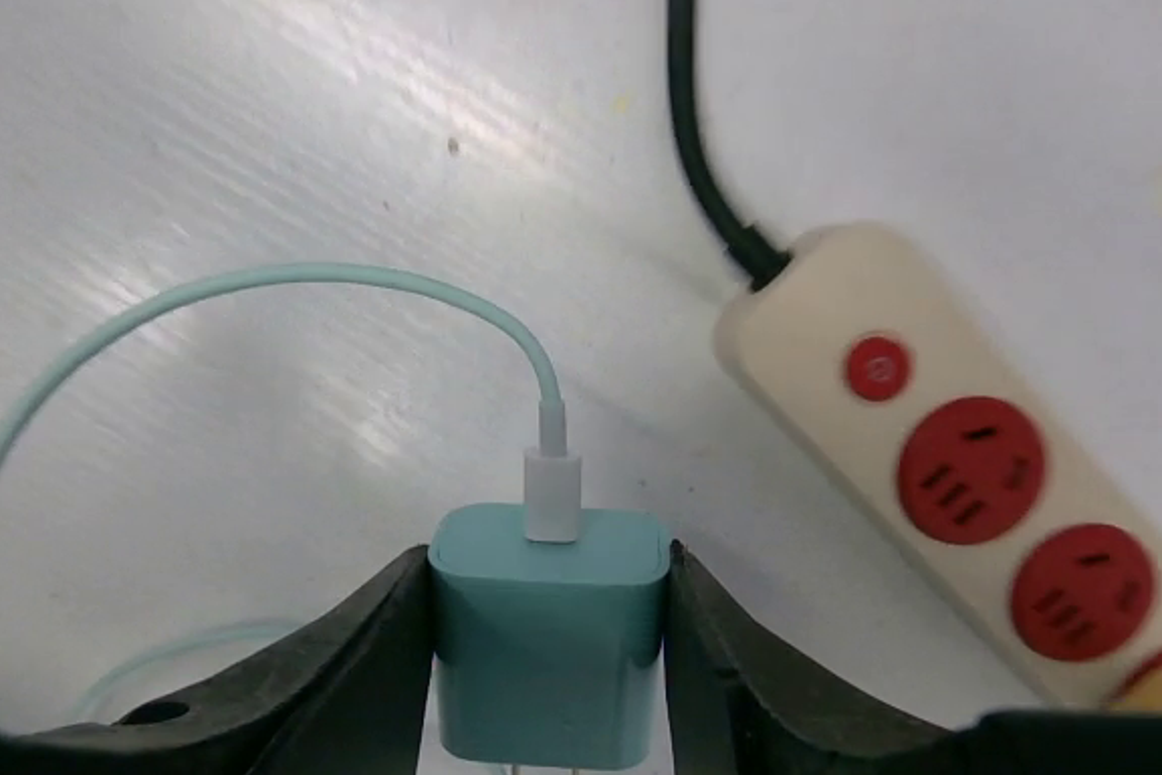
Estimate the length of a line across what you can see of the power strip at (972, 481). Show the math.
Physical size ~ 4.7 cm
Endpoints: (904, 547), (1048, 409)
Size in pixels = sqrt((1048 - 904)**2 + (547 - 409)**2) = 199 px
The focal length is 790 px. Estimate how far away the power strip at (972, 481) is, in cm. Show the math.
Distance from the camera = focal length * physical size / size in pixels = 790 * 4.7 / 199 = 18.7 cm
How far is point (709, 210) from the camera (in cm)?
19.6
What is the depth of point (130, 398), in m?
0.214
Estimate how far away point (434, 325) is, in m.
0.210
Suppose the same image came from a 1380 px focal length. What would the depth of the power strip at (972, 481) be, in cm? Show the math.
Distance from the camera = focal length * physical size / size in pixels = 1380 * 4.7 / 199 = 32.6 cm
